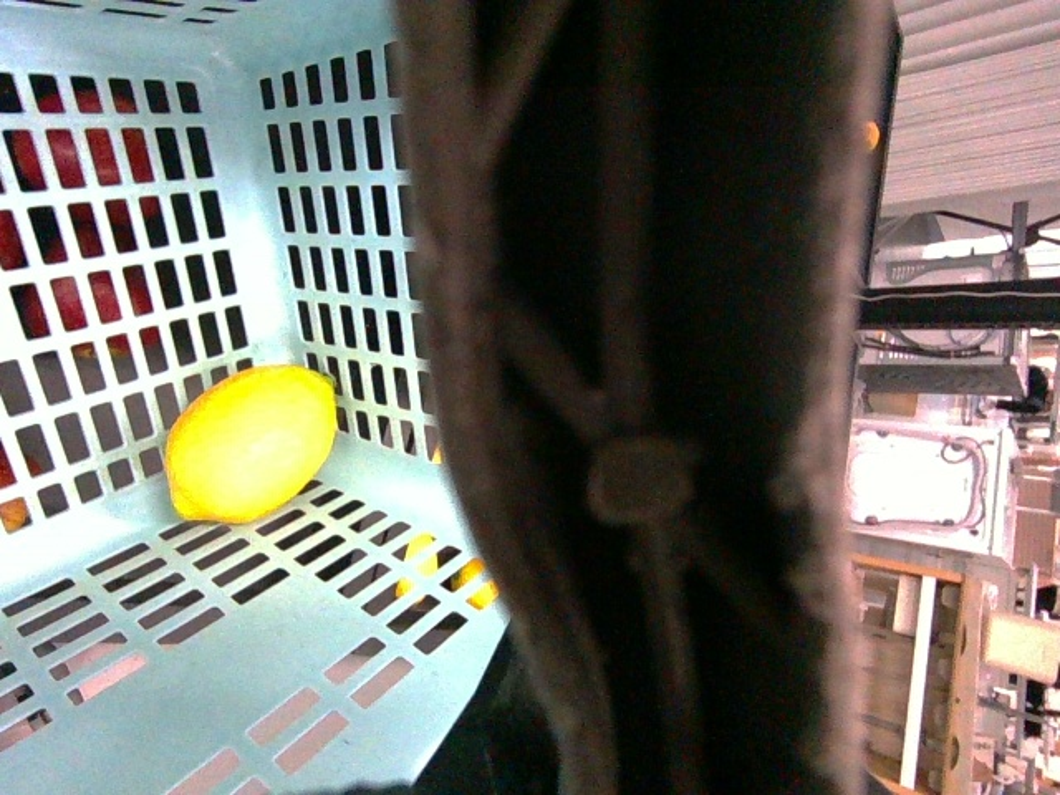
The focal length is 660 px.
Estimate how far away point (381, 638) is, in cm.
23.6
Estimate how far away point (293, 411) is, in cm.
29.8
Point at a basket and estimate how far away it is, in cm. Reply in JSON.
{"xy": [204, 178], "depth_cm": 28.3}
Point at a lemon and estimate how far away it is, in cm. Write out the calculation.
Location: (244, 448)
Edges: (168, 443), (332, 443)
Apparent span = 332 − 168 = 164 px
Real span ≈ 6.9 cm
Distance = focal length × real span ÷ apparent span = 660 × 6.9 ÷ 164 = 27.8 cm
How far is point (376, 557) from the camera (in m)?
0.273
